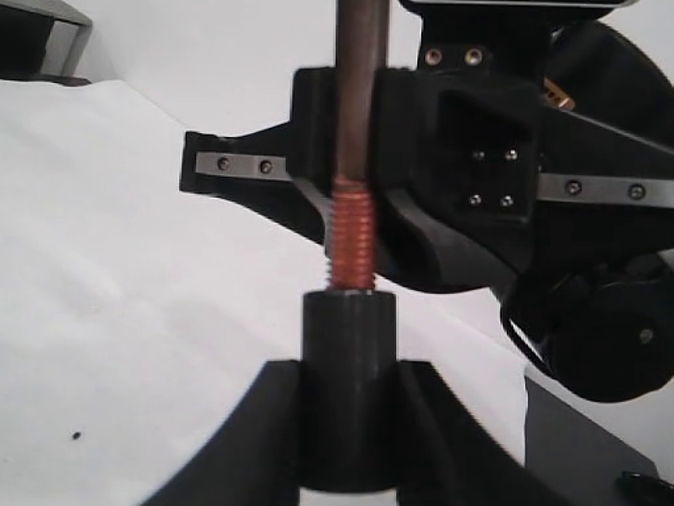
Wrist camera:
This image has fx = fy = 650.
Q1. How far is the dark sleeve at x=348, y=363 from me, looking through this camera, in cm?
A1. 10.6 centimeters

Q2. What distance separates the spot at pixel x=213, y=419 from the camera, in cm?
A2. 36.4 centimeters

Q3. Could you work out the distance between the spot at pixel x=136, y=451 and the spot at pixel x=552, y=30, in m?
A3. 0.258 meters

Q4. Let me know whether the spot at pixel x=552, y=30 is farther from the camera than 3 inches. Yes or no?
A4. yes

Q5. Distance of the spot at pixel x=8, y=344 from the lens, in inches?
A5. 13.1 inches

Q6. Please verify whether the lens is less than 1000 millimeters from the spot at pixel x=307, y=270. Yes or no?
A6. yes

